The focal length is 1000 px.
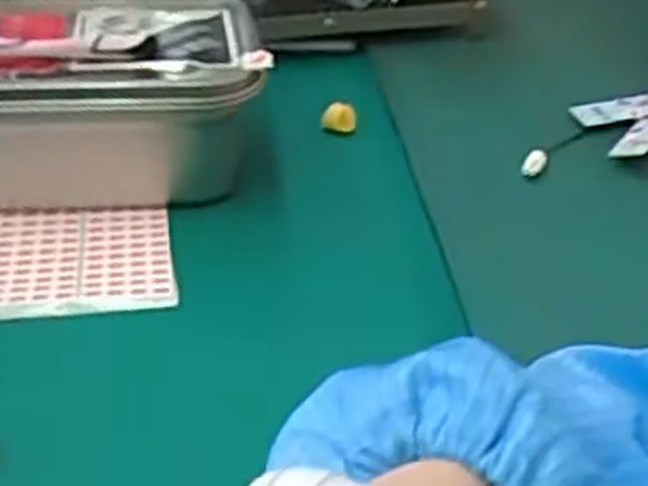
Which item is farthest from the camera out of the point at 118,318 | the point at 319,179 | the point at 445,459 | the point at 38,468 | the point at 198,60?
the point at 319,179

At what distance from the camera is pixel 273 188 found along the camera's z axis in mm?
657

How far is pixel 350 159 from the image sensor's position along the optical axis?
2.315 ft

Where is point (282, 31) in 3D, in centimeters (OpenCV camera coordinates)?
(-3.4, -17.5, 82.6)

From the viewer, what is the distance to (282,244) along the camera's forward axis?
2.039 ft

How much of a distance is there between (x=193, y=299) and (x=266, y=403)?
7.3cm

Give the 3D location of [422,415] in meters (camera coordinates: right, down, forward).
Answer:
(0.025, 0.044, 0.255)

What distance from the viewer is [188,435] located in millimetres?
506

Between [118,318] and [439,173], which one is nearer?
[118,318]

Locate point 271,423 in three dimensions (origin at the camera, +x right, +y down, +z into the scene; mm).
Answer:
(-27, 94, 523)

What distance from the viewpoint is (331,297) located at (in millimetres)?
594

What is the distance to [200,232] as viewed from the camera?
0.61m

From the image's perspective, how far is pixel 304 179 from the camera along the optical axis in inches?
26.57

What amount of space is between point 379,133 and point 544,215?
14.5 cm

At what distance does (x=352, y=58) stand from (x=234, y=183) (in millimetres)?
239

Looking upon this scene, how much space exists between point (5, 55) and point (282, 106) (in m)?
0.22

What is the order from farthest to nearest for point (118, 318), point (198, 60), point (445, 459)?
point (198, 60) > point (118, 318) > point (445, 459)

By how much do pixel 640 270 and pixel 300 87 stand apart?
289mm

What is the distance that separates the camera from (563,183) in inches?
25.94

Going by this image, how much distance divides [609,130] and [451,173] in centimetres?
11.5

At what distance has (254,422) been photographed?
1.707 ft

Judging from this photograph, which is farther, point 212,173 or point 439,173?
point 439,173
